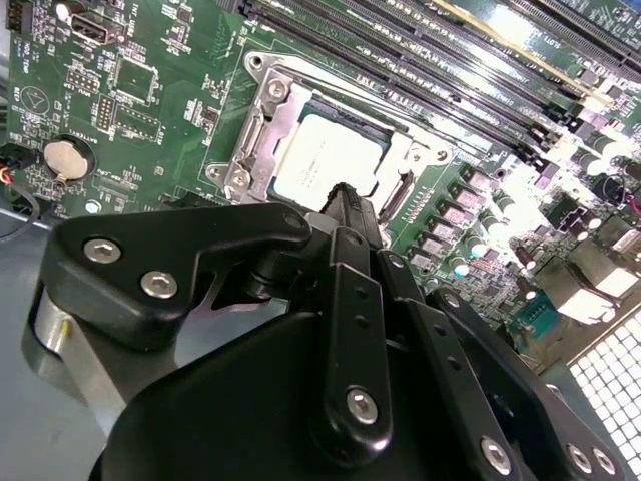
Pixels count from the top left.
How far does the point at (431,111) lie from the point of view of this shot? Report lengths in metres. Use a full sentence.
The distance from the camera to the point at (431,111) is 0.18 metres.
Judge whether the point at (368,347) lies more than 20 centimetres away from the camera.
nope
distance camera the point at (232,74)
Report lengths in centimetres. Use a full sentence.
In camera coordinates, the point at (232,74) has a depth of 17 centimetres.
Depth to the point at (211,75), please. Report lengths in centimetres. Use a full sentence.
Relative to the camera, the point at (211,75) sits at a depth of 17 centimetres.
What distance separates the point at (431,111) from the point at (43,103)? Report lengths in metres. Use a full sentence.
The real-world distance between the point at (431,111) and the point at (43,103) is approximately 0.18 metres.
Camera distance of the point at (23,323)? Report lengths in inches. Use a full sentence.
In this image, the depth of the point at (23,323) is roughly 7 inches.
